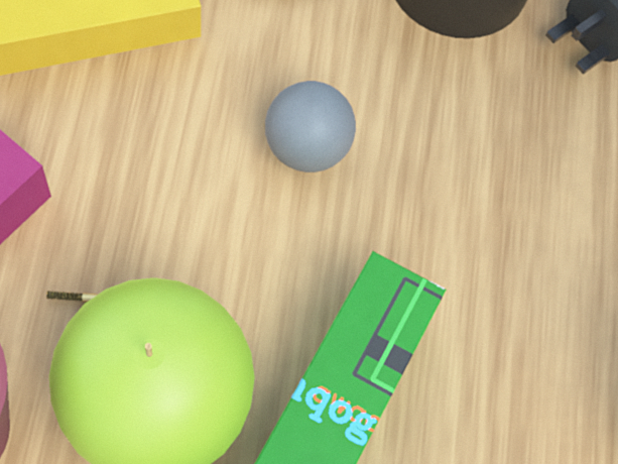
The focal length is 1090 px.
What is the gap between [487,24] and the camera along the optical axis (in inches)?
21.91

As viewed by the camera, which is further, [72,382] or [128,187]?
[128,187]

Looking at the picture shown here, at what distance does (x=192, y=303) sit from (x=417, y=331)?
9.5 centimetres

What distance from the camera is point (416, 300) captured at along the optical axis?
0.458m

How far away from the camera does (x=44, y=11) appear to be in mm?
515

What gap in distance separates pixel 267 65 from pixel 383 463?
0.205 metres

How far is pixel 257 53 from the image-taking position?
21.67 inches

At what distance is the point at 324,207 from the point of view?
522 millimetres

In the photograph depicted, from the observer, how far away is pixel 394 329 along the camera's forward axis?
45.2cm

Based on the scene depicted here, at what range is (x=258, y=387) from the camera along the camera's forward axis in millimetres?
485

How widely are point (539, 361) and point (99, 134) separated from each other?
9.21 inches

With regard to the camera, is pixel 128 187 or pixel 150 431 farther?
pixel 128 187

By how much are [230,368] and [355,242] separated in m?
0.119

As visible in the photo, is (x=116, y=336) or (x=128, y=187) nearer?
(x=116, y=336)

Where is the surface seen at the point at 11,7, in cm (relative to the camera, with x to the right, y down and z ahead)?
(-14.1, -10.6, 51.4)

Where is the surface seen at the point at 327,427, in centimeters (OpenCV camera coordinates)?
(0.7, 7.8, 43.3)

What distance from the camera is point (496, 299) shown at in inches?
20.18
